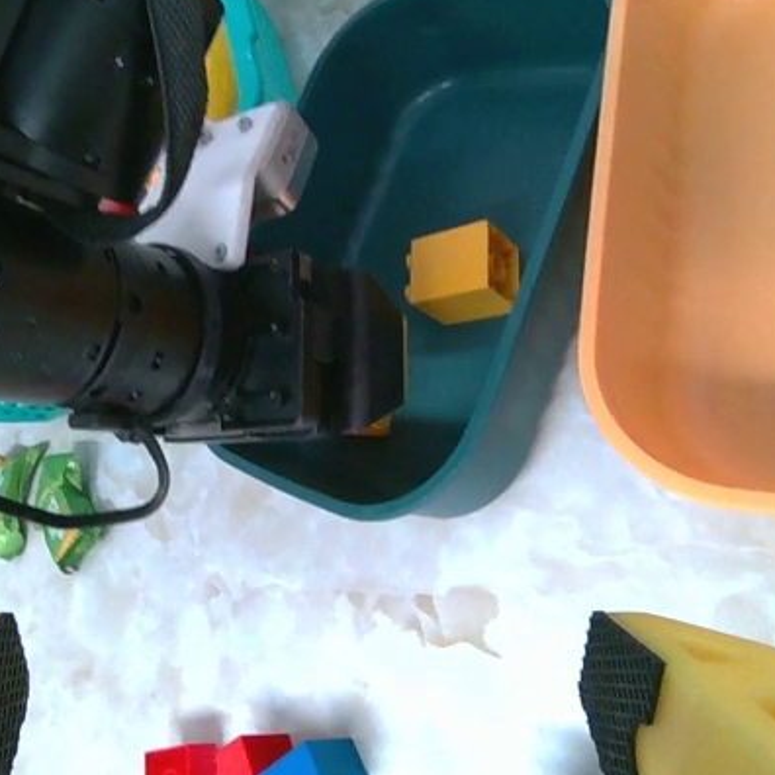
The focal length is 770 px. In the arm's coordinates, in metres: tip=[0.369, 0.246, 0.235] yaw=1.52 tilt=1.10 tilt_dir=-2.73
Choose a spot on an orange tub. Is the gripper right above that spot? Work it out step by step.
Orange tub: pixel (752, 366)
Where the gripper would land: (755, 708)
Offset right in the image ≈ 0.027 m
Offset up in the image ≈ 0.110 m
Image right, in the arm's axes = (cos(yaw), sin(yaw)) = (cos(1.52), sin(1.52)) = (0.051, 0.999)
Image up, in the arm's axes = (-sin(yaw), cos(yaw)) = (-0.999, 0.051)
Move = offset right × image right + offset up × image up = 0.027 × (0.051, 0.999) + 0.110 × (-0.999, 0.051) = (-0.109, 0.033) m
Goal = tip + move = (0.369, 0.246) + (-0.109, 0.033) = (0.260, 0.279) m
Distance to move = √((-0.109)² + 0.033²) = 0.114 m
Lined up (within 0.02 m)? 0.114 ≥ 0.02, so no
